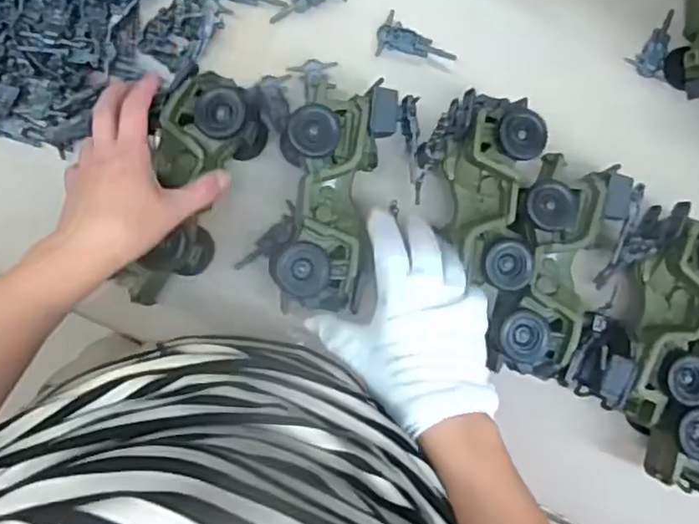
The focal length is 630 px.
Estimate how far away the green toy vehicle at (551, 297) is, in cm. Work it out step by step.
Opposite edges: (561, 155), (541, 380)
Actual span ≈ 20.5 cm
Apparent span = sqrt((561 - 541)^2 + (380 - 155)^2) = 226 px
Depth = focal length * actual span / apparent span = 630 * 20.5 / 226 = 57.1 cm
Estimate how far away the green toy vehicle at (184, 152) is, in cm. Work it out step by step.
Opposite edges: (198, 69), (151, 305)
Actual span ≈ 20.2 cm
Apparent span = sqrt((198 - 151)^2 + (305 - 69)^2) = 241 px
Depth = focal length * actual span / apparent span = 630 * 20.2 / 241 = 52.8 cm
